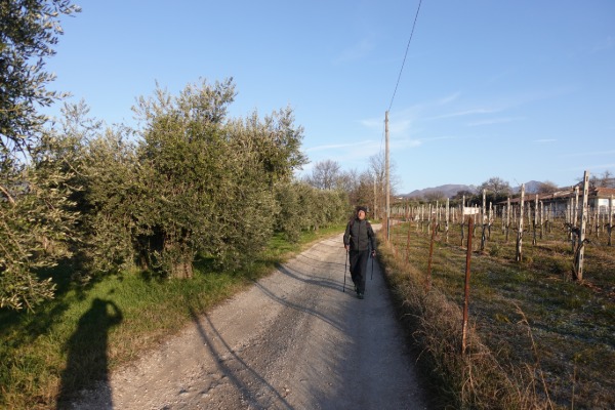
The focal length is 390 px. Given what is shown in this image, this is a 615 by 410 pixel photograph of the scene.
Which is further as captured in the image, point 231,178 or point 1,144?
point 231,178

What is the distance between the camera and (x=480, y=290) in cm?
980

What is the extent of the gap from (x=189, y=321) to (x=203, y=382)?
267cm

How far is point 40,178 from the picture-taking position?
5039mm

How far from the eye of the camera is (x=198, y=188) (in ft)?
30.1

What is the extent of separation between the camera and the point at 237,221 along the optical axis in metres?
9.59

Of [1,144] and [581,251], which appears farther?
[581,251]

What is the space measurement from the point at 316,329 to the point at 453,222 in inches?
1571

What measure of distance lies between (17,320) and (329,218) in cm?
3610

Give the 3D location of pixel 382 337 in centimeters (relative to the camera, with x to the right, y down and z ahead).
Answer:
(130, 228, 663)

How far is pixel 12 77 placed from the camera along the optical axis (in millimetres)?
5430

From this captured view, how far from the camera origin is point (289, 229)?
22.1 meters

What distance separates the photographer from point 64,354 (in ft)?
17.6

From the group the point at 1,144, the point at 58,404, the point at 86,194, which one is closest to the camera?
the point at 58,404

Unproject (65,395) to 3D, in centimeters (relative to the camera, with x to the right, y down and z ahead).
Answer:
(-275, 216, 438)

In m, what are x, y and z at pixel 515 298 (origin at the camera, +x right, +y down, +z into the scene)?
(4.89, 2.21, 9.09)

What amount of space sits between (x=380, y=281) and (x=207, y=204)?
6086 mm

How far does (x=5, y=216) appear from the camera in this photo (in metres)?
4.34

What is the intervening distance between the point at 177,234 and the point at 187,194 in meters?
1.27

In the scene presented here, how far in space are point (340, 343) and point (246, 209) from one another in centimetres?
456

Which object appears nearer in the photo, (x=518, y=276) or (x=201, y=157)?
(x=201, y=157)

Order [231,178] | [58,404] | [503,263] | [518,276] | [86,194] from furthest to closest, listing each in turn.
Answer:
[503,263], [518,276], [231,178], [86,194], [58,404]

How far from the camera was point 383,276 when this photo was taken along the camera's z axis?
12852mm
